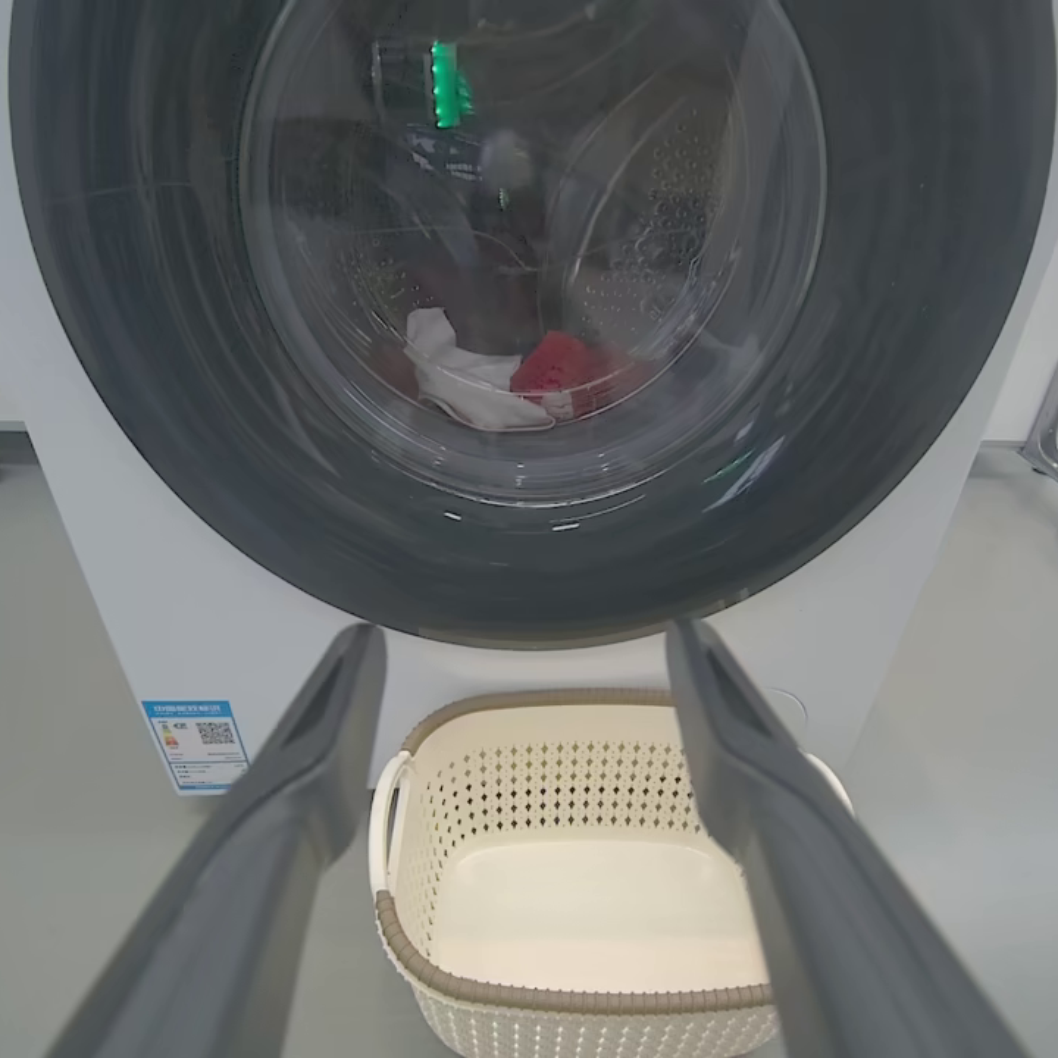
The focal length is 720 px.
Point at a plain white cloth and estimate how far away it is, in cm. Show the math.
Position in the image: (463, 379)
Opposite edges: (406, 336), (545, 427)
Size in pixels = √((545 - 406)² + (427 - 336)²) = 166 px
Actual size ≈ 10.3 cm
Depth = focal length · actual size / size in pixels = 720 · 10.3 / 166 = 44.7 cm
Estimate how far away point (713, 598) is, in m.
0.431
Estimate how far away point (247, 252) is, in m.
0.384
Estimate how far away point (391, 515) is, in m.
0.439
